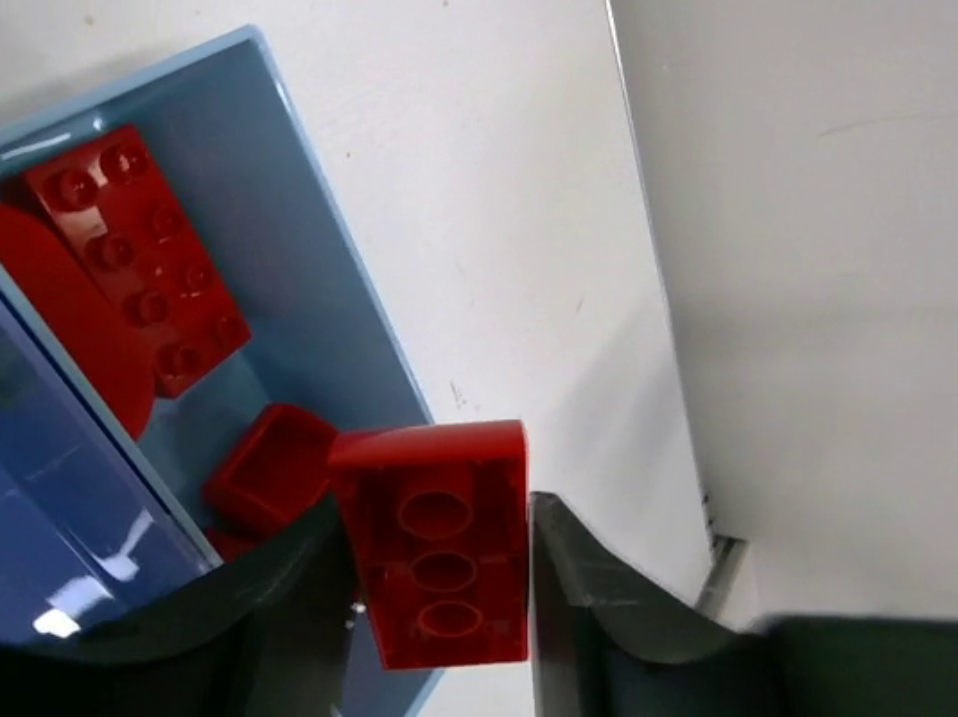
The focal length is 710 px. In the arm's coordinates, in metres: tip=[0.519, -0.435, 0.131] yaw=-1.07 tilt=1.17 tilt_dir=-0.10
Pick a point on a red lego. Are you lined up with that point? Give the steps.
Red lego: at (435, 495)
Going straight down, the gripper lands at: (221, 480)
Offset right in the image: about -0.022 m, ignoring height (the point only appears right of the landing spot because of the viewpoint)
Offset up in the image: about 0.006 m, ignoring height (the point only appears below the landing spot because of the viewpoint)
Image right, in the arm's axes = (cos(yaw), sin(yaw)) = (cos(-1.07), sin(-1.07)) = (0.480, -0.877)
Image up, in the arm's axes = (-sin(yaw), cos(yaw)) = (0.877, 0.480)
Move = offset right * image right + offset up * image up = -0.022 * (0.480, -0.877) + 0.006 * (0.877, 0.480) = (-0.005, 0.022) m
Goal = tip + move = (0.519, -0.435) + (-0.005, 0.022) = (0.514, -0.413) m
Distance to move = sqrt((-0.005)^2 + 0.022^2) = 0.023 m
Lined up (within 0.02 m)? 0.023 >= 0.02, so no
